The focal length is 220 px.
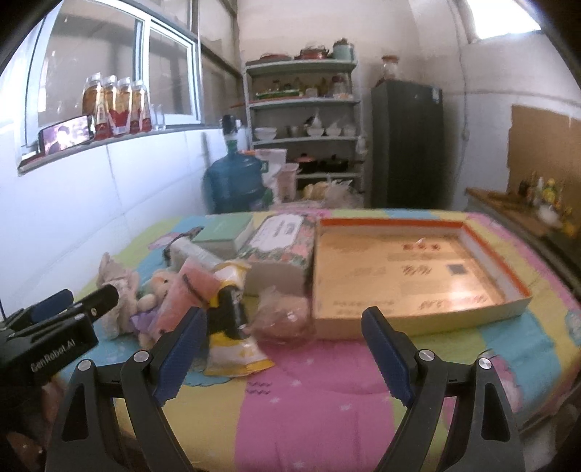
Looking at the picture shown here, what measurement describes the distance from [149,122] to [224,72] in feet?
5.40

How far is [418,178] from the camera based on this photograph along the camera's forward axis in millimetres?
1647

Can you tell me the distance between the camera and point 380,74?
1.57 meters

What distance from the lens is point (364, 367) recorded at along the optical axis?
0.17m

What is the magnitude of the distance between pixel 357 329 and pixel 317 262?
0.331 feet

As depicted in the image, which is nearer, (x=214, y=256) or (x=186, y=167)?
(x=214, y=256)

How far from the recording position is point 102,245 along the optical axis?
38.0cm

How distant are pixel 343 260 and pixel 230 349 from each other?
207 millimetres

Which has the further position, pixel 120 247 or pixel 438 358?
pixel 120 247

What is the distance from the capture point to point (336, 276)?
0.948ft

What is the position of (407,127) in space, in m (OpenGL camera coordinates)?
(1.002, 0.993, -1.442)

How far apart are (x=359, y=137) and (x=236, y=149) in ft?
4.03

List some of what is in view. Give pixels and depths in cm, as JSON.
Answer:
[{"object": "floral tissue box", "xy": [279, 251], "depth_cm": 25.0}, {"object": "green box", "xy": [225, 232], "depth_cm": 28.7}, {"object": "yellow pouch", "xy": [236, 355], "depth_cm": 17.5}, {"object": "open shallow orange-rimmed box", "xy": [417, 272], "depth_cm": 27.4}, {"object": "crumpled pink bag", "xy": [286, 318], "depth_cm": 19.1}]

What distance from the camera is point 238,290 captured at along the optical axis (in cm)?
19.6

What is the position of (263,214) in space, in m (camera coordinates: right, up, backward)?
(-0.055, 0.082, -0.529)

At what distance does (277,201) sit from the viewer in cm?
137.8

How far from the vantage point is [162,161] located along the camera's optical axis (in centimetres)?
62.2

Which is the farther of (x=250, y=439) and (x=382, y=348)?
(x=250, y=439)
